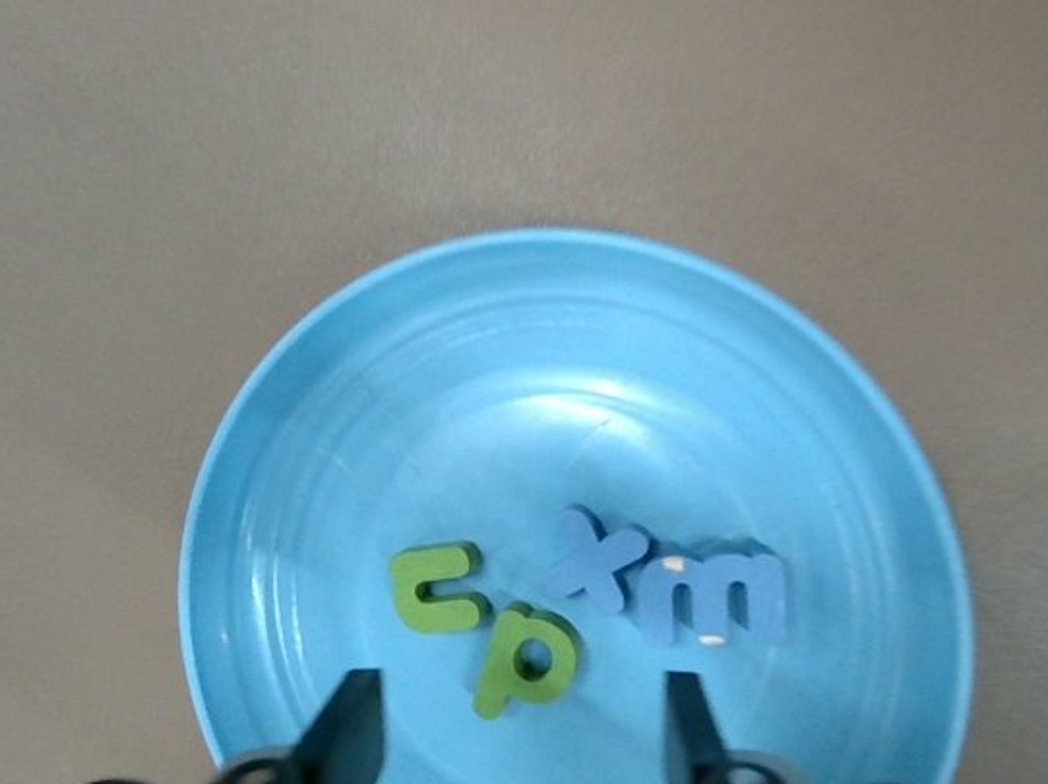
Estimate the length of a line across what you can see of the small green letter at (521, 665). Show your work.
True span ≈ 2.3 cm
Edges: (487, 656), (572, 679)
Span in pixels = √((572 - 487)² + (679 - 656)²) = 88 px
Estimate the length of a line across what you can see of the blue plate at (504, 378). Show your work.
True span ≈ 19.6 cm
Edges: (191, 690), (915, 442)
Span in pixels = √((915 - 191)² + (690 - 442)²) = 765 px
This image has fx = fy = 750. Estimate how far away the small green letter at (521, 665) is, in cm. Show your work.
Distance from the camera = focal length × true span / span in pixels = 750 × 2.3 / 88 = 19.6 cm
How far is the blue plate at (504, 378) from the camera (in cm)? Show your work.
Distance from the camera = focal length × true span / span in pixels = 750 × 19.6 / 765 = 19.2 cm
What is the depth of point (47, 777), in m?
0.248
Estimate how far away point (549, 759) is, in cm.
20.9
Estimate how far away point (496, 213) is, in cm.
20.4
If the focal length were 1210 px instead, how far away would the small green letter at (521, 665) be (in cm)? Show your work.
Distance from the camera = focal length × true span / span in pixels = 1210 × 2.3 / 88 = 31.6 cm
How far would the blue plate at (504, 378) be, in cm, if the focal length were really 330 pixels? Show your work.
Distance from the camera = focal length × true span / span in pixels = 330 × 19.6 / 765 = 8.5 cm
